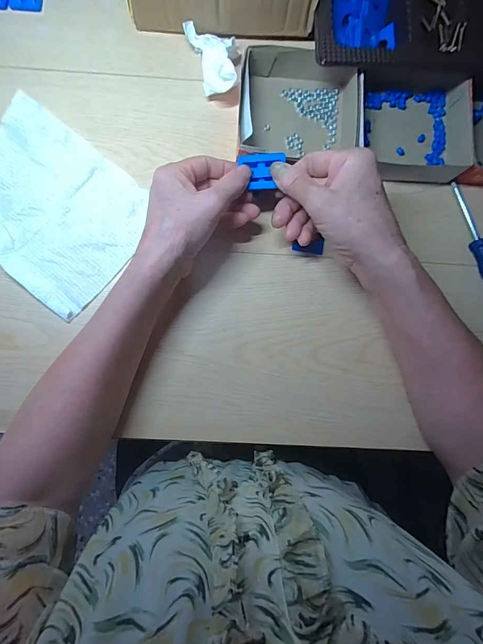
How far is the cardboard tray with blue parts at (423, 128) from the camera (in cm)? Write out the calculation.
Edges: (365, 132), (473, 132)
Real size ≈ 11.6 cm
Size in pixels = 473 - 365 = 108 px
Focal length ≈ 350 px
Distance from the camera = focal length · real size / size in pixels = 350 · 11.6 / 108 = 37.6 cm
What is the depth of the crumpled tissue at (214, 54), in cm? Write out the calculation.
Edges: (190, 20), (215, 95)
Real size ≈ 8.5 cm
Size in pixels = √((215 - 190)² + (95 - 20)²) = 79 px
Distance from the camera = focal length · real size / size in pixels = 350 · 8.5 / 79 = 37.7 cm
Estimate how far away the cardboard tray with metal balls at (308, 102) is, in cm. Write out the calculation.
Edges: (239, 102), (362, 102)
Real size ≈ 13.0 cm
Size in pixels = 362 - 239 = 123 px
Distance from the camera = focal length · real size / size in pixels = 350 · 13.0 / 123 = 37.0 cm
